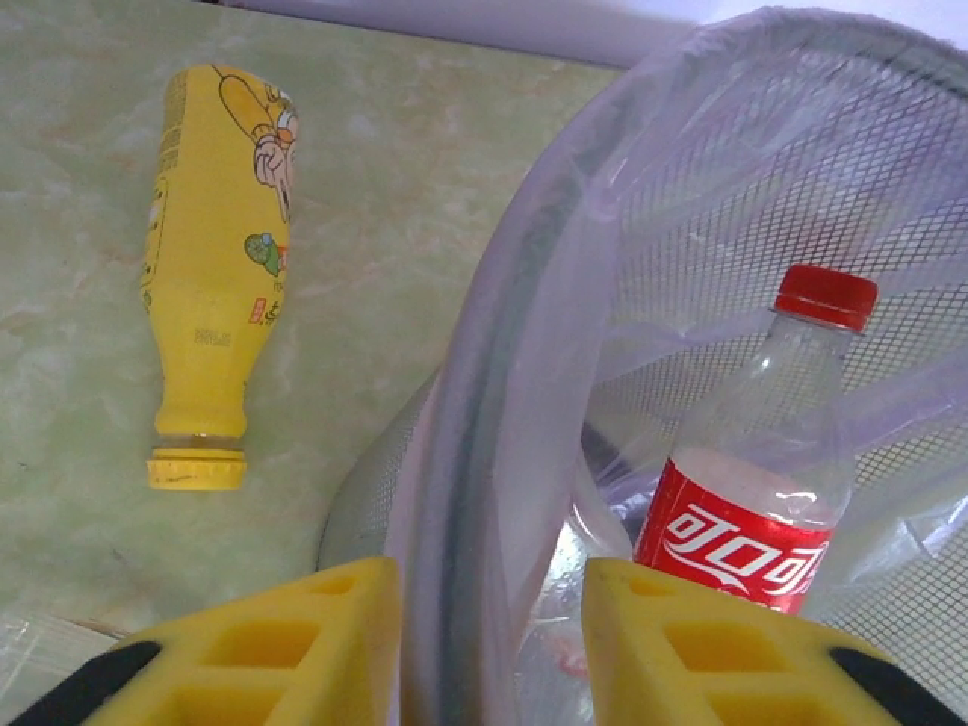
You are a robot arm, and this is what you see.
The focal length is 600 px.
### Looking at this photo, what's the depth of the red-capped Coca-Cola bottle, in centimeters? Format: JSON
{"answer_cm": 20.2}

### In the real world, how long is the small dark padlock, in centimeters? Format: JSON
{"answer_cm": null}

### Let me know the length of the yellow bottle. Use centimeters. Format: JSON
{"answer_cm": 20.6}

